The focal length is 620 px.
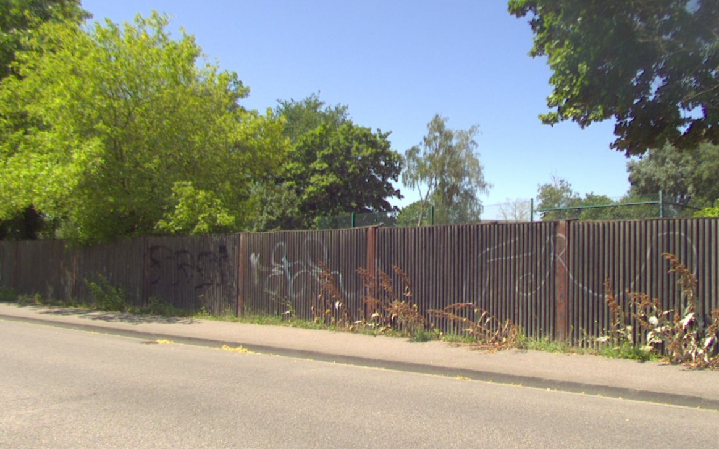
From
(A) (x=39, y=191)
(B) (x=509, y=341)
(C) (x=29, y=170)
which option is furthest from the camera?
(C) (x=29, y=170)

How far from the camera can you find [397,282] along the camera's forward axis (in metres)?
12.0

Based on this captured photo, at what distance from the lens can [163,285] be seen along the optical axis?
16.9 metres

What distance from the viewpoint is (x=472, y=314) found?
35.7 ft

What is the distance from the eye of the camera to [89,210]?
646 inches

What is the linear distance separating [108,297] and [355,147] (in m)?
48.0

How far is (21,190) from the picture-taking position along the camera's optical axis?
1711cm

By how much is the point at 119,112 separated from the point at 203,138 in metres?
2.40

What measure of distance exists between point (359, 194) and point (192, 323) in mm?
51008

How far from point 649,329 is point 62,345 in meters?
10.4

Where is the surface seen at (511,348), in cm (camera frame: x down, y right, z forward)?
(196, 248, 987)

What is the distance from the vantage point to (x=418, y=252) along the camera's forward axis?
11.7 metres

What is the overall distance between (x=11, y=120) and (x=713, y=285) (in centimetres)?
1921

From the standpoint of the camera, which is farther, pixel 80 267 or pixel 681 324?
pixel 80 267

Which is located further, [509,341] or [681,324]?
[509,341]

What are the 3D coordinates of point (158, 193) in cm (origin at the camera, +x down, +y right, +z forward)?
(-80, -529, 1667)

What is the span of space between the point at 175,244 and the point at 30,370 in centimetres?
783

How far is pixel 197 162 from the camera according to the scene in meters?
18.9

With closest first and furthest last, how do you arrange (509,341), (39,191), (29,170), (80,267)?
(509,341)
(39,191)
(29,170)
(80,267)

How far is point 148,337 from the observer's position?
12.9 meters

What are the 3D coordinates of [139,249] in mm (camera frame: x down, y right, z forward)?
(701, -6170, 17705)

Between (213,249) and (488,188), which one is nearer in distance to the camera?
(213,249)

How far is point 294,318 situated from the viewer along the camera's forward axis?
44.6ft
